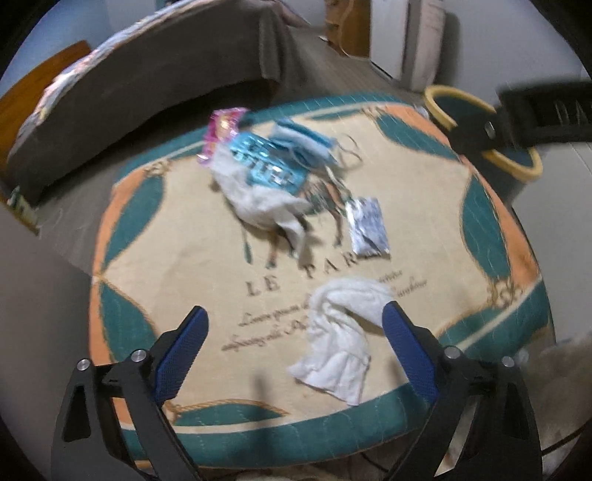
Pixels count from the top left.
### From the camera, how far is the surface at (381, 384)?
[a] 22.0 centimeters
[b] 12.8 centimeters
b

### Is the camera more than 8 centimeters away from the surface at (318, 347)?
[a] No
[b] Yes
b

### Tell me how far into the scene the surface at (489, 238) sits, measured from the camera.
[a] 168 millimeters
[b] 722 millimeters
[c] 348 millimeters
a

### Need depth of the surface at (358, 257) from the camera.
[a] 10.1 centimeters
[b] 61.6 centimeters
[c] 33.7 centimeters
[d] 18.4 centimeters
d

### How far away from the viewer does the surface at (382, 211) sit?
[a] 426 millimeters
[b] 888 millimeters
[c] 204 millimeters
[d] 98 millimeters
c

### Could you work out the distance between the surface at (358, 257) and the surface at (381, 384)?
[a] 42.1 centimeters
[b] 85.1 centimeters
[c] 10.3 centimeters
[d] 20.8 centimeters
c

